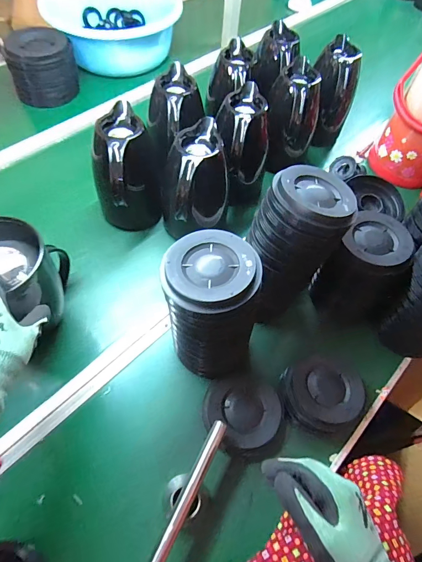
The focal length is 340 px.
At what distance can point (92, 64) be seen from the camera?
3.031 feet

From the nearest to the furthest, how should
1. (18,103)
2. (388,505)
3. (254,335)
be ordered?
(388,505) → (254,335) → (18,103)

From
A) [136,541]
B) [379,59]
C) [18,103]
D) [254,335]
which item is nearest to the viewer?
[136,541]

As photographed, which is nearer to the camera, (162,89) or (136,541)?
(136,541)

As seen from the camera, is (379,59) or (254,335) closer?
(254,335)

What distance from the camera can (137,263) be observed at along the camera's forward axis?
2.225 feet

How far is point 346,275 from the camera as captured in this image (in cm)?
61.5

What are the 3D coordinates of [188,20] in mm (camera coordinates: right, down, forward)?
(-69, -799, 1056)

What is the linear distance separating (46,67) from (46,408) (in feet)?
2.77

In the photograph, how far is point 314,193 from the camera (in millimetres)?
472

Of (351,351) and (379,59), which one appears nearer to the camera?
(351,351)

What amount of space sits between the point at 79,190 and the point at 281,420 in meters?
0.78

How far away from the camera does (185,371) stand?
0.57 meters

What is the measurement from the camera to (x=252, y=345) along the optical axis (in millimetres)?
587

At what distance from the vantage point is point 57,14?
1.08 metres

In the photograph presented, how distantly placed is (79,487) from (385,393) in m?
0.49

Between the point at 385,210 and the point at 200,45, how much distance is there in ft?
2.79

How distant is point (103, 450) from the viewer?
503 mm

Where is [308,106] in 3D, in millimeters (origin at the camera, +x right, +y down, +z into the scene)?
(205, -366, 722)

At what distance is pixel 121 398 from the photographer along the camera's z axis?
535mm

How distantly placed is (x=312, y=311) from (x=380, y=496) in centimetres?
29.7

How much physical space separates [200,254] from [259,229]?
121 mm

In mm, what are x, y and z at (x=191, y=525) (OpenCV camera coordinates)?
(-27, 331, 466)
